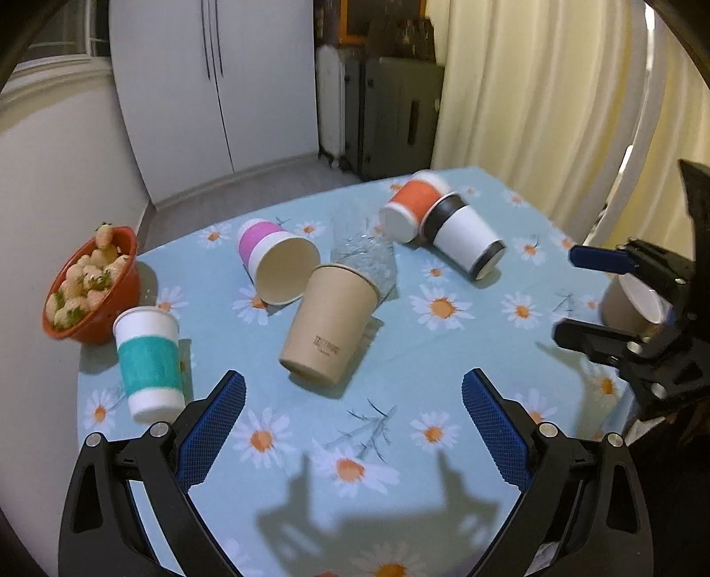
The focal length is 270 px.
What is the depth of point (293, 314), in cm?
28.0
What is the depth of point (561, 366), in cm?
23.6
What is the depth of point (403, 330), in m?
0.269
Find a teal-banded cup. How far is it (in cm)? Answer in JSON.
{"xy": [146, 331], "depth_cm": 18.6}
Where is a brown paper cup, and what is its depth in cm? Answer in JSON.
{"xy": [338, 303], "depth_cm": 21.6}
